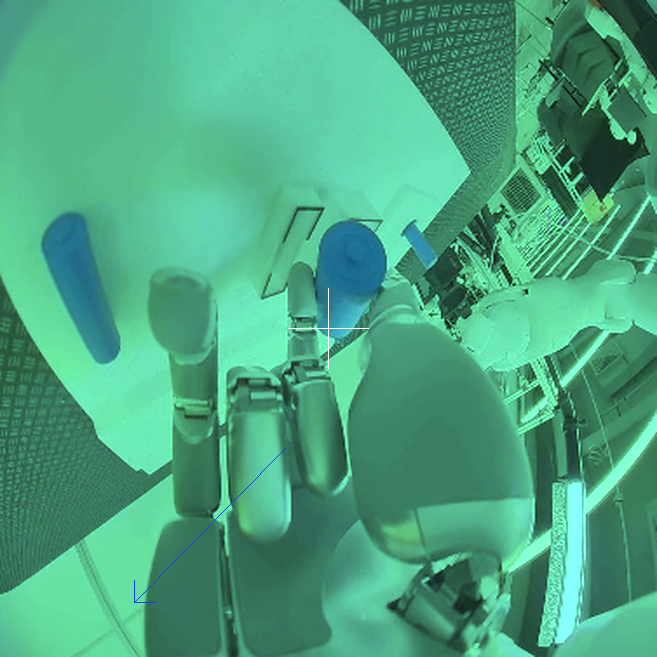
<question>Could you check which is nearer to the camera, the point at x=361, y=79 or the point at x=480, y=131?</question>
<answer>point at x=361, y=79</answer>
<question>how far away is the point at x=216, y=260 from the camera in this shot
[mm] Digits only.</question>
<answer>111</answer>
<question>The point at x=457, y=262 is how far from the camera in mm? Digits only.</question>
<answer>1658</answer>
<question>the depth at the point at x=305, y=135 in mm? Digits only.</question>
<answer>92</answer>
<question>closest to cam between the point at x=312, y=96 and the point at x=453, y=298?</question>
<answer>point at x=312, y=96</answer>
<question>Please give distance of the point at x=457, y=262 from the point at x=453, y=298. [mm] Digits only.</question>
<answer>249</answer>
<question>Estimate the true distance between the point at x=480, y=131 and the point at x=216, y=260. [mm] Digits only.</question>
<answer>282</answer>
